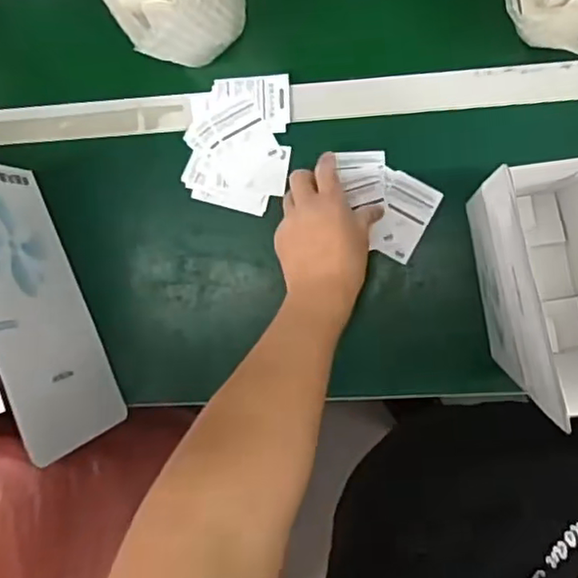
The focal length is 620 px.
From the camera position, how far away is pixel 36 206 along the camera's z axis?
2.261ft

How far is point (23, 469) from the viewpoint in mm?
555

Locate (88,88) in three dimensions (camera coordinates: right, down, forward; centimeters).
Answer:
(-26.0, -26.4, 80.4)

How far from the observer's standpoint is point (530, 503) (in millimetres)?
367

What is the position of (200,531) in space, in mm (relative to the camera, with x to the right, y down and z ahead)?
(-44, 121, 345)

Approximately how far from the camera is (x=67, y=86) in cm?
79.7

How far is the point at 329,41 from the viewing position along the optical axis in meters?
0.84

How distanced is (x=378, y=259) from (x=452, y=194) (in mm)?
104

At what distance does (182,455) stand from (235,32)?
467 millimetres

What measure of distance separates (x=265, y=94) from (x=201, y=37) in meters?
0.10

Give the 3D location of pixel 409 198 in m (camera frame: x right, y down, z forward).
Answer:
(0.128, -0.097, 0.640)

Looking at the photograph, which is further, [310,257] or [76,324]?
[76,324]

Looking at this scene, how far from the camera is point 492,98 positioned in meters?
0.61

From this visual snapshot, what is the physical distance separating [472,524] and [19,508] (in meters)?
0.36

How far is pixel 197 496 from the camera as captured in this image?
36.1cm

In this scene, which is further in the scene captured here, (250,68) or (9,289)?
(250,68)

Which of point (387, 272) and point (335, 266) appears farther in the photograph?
point (387, 272)

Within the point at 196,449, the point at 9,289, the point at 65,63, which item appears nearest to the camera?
the point at 196,449

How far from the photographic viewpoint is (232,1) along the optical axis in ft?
2.03

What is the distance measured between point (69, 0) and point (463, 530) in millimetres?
729

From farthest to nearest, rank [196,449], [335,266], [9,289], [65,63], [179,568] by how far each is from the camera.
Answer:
1. [65,63]
2. [9,289]
3. [335,266]
4. [196,449]
5. [179,568]

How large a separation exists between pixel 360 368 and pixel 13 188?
0.40 m

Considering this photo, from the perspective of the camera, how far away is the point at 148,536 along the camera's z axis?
342 millimetres
